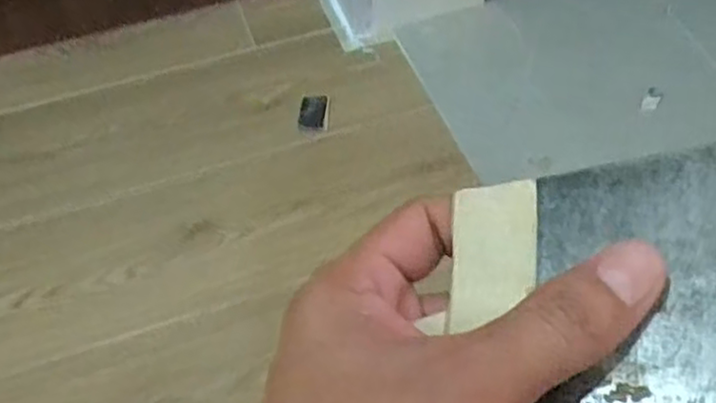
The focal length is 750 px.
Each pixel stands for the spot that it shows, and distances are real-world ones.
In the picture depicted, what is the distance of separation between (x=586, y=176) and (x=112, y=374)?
0.690 metres

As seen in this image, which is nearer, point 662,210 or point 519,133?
point 662,210

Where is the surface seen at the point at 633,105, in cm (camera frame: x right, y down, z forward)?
(38.1, -13.2, 103.6)

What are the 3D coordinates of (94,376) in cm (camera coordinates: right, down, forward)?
(-27.9, 18.6, 79.4)

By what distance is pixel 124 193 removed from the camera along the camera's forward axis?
37.11 inches

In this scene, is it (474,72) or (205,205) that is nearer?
(205,205)

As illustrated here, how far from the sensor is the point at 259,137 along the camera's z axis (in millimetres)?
1004

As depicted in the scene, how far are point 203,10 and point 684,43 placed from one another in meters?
0.720

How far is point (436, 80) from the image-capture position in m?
1.069

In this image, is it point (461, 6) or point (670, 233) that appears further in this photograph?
point (461, 6)

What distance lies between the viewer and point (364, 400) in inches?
6.88

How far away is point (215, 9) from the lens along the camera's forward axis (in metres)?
1.178

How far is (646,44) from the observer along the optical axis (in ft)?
3.603

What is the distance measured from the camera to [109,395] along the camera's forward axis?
0.777 meters

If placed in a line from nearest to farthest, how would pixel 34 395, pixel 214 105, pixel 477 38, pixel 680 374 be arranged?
1. pixel 680 374
2. pixel 34 395
3. pixel 214 105
4. pixel 477 38

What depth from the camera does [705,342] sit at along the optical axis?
18.2 cm

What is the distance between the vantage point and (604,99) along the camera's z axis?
105.1 centimetres

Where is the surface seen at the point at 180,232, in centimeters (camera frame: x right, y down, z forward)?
(-21.3, 3.7, 89.8)

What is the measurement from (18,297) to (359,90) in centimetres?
51.1

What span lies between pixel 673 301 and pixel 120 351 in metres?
0.717

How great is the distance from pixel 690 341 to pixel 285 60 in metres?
0.963

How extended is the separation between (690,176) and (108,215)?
2.733 ft

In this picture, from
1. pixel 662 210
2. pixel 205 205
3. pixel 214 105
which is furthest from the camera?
pixel 214 105
